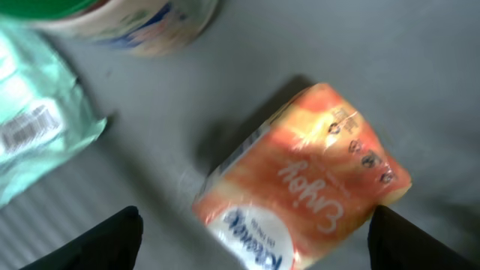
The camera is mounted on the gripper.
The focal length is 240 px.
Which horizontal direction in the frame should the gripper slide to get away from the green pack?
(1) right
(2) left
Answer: 1
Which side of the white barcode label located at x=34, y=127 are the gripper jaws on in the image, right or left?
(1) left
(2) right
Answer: 2
